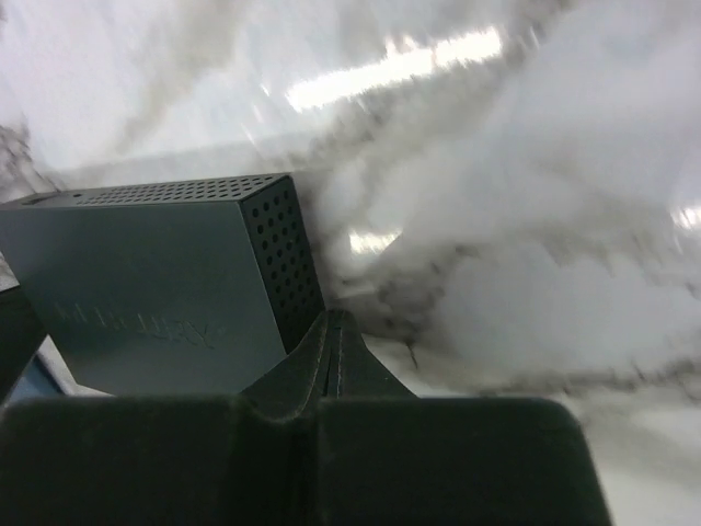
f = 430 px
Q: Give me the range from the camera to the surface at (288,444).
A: Around 4.6 centimetres.
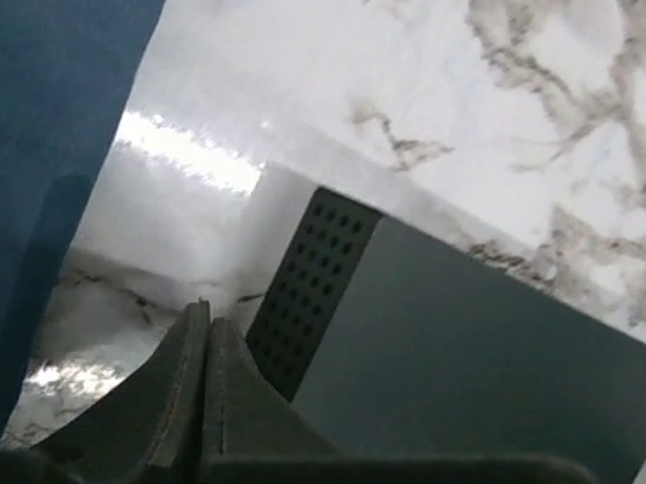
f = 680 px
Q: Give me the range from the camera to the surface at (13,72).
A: Around 10.8 centimetres.
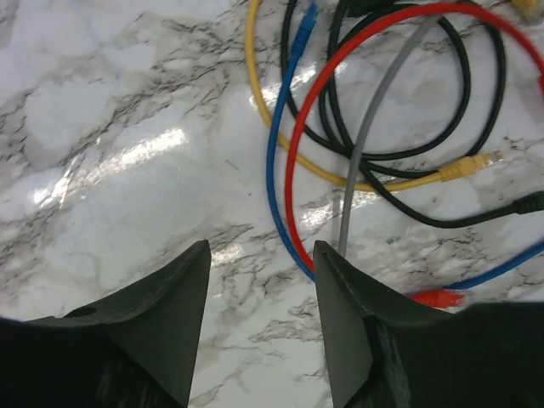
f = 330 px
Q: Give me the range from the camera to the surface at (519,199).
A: Around 26.2 centimetres.
